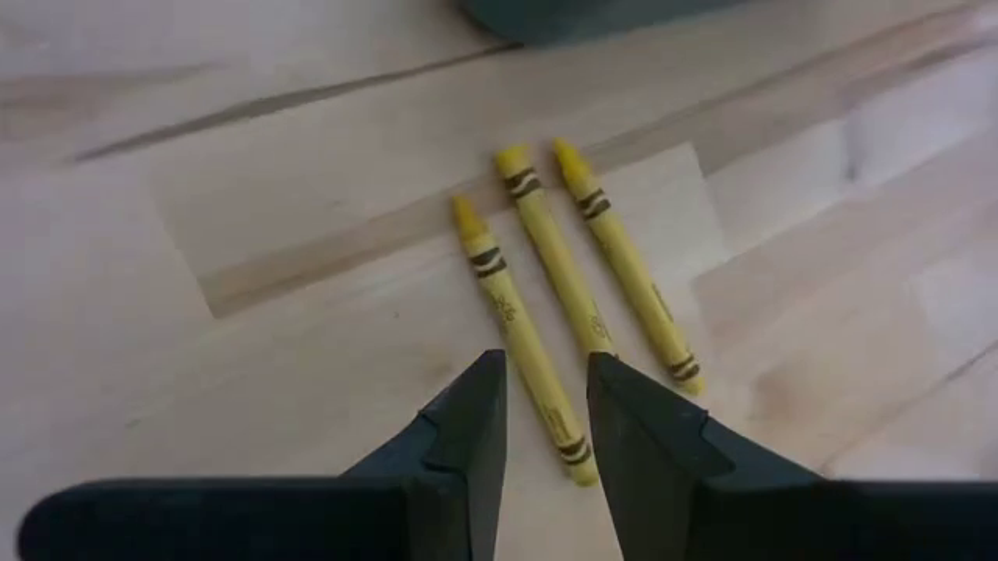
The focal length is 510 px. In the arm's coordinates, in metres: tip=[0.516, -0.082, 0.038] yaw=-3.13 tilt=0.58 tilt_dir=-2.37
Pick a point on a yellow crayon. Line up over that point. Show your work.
Yellow crayon: at (532, 359)
Where the gripper would land: (481, 357)
Gap right in the picture ≈ 0.014 m
Gap up in the picture ≈ -0.001 m
Picture right, in the arm's axes = (cos(yaw), sin(yaw)) = (cos(-3.13), sin(-3.13)) = (-1.000, -0.012)
Picture up, in the arm's axes = (-sin(yaw), cos(yaw)) = (0.012, -1.000)
Move = gap right · picture right + gap up · picture up = 0.014 · (-1.000, -0.012) + (-0.001) · (0.012, -1.000) = (-0.014, 0.001) m
Goal = tip + move = (0.516, -0.082) + (-0.014, 0.001) = (0.502, -0.081) m
Distance to move = √((-0.014)² + 0.001²) = 0.014 m
Lined up to begin with (within 0.02 m)? 0.014 < 0.02, so yes
